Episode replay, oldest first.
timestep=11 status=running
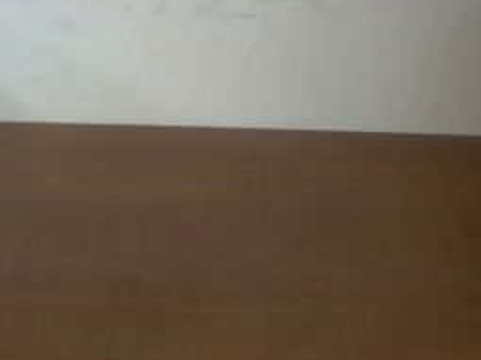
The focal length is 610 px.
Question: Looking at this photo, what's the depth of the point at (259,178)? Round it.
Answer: 54 centimetres

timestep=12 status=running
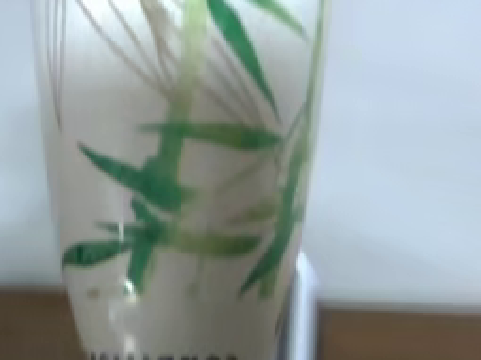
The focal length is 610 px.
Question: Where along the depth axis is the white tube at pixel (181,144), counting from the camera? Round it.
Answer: 6 centimetres

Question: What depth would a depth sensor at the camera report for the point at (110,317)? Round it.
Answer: 6 centimetres

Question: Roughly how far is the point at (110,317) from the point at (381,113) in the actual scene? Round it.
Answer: 25 centimetres

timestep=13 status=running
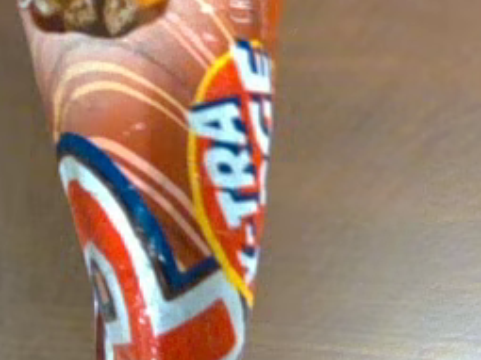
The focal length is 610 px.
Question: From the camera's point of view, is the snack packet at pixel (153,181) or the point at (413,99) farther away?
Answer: The point at (413,99)

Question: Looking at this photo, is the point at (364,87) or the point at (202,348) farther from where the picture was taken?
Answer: The point at (364,87)

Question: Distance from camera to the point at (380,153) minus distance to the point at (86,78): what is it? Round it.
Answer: 6 centimetres

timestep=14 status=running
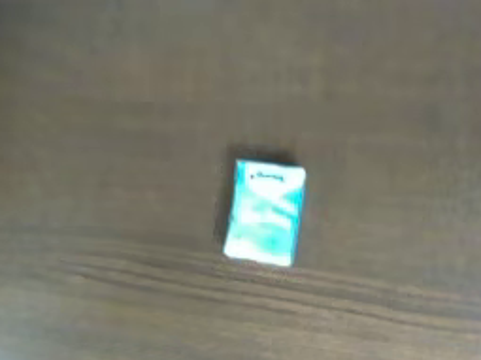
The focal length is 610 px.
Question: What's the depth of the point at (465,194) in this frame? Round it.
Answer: 48 centimetres

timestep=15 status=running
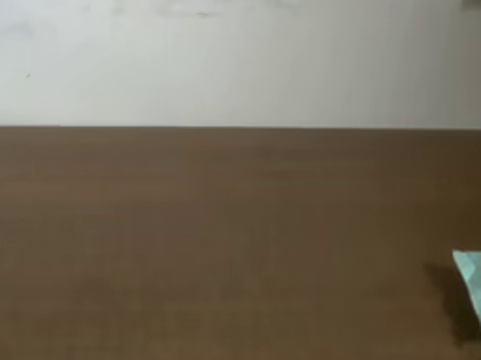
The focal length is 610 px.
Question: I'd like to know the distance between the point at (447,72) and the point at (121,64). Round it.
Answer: 33 centimetres

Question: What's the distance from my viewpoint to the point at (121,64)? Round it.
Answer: 59 centimetres

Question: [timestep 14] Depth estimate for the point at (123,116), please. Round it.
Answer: 54 centimetres

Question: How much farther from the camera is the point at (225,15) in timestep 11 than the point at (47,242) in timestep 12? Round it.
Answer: 18 centimetres

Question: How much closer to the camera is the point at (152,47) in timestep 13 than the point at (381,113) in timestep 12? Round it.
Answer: 22 centimetres

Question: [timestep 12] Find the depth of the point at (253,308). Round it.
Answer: 7 centimetres

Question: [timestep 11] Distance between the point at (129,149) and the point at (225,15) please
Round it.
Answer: 16 centimetres

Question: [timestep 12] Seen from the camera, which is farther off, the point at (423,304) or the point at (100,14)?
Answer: The point at (423,304)

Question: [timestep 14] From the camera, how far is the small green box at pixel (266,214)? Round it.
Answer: 47 centimetres

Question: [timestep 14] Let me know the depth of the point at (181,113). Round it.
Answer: 53 centimetres

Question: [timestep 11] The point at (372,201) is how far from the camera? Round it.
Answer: 53 centimetres

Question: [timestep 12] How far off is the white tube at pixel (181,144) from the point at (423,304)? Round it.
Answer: 34 centimetres

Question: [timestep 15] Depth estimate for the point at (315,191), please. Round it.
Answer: 53 centimetres

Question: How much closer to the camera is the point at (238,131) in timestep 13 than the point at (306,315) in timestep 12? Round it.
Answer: 22 centimetres

